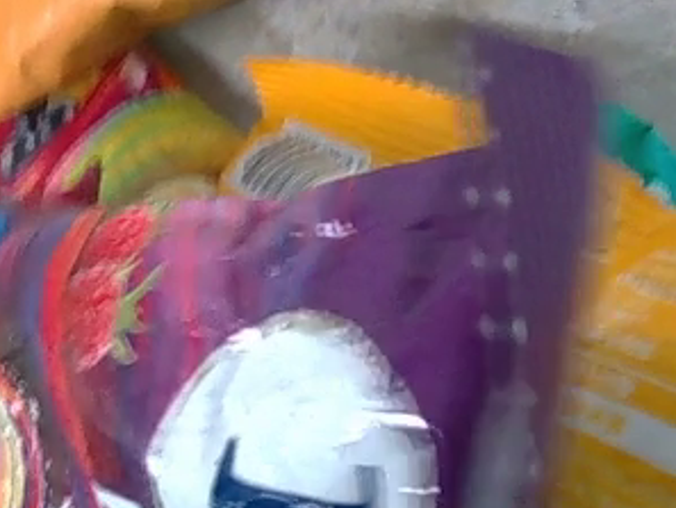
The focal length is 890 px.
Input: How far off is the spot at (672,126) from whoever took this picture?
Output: around 148 millimeters
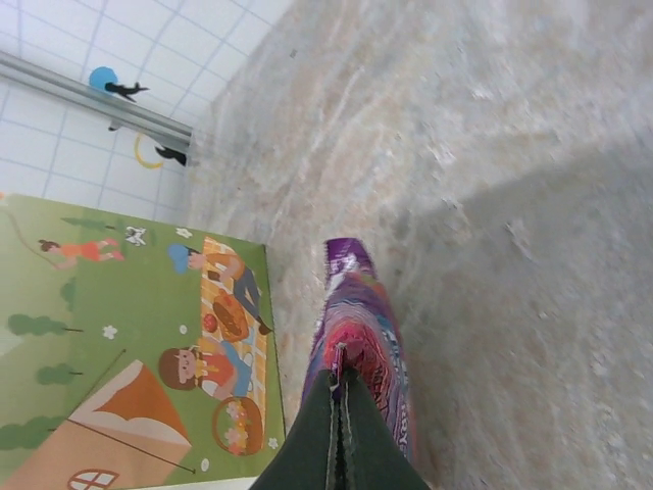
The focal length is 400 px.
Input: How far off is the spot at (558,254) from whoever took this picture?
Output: around 176 millimeters
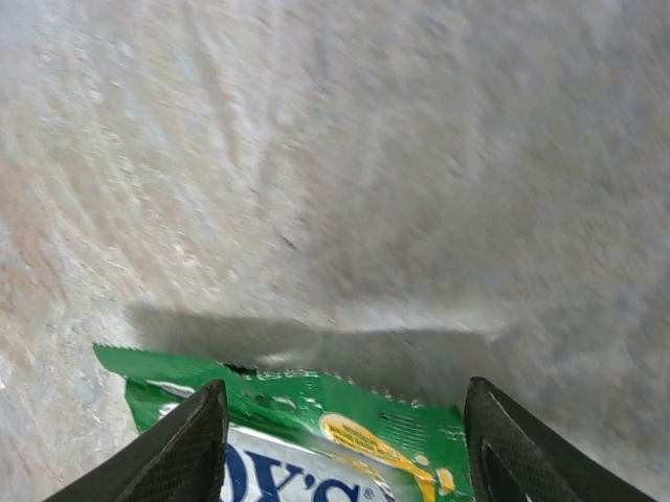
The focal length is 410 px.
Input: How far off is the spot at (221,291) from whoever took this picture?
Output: around 134 millimeters
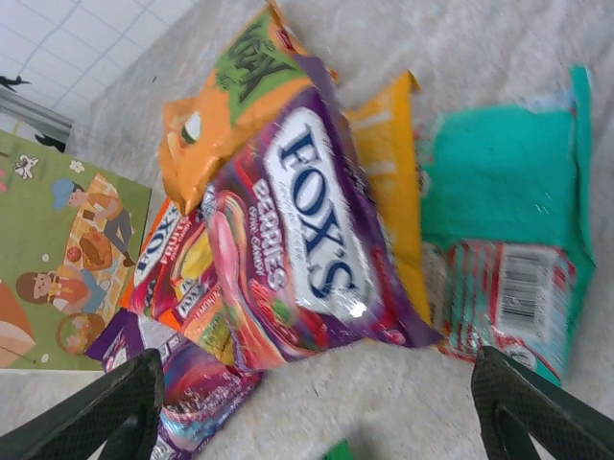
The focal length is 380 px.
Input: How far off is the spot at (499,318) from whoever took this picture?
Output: around 149 millimeters
